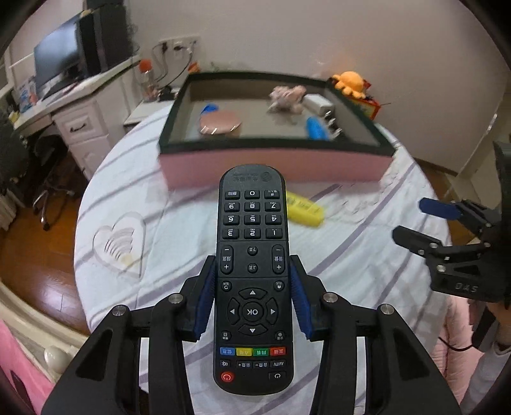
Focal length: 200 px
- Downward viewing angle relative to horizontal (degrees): 54
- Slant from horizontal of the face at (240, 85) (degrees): 74
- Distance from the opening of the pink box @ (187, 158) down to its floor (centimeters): 5
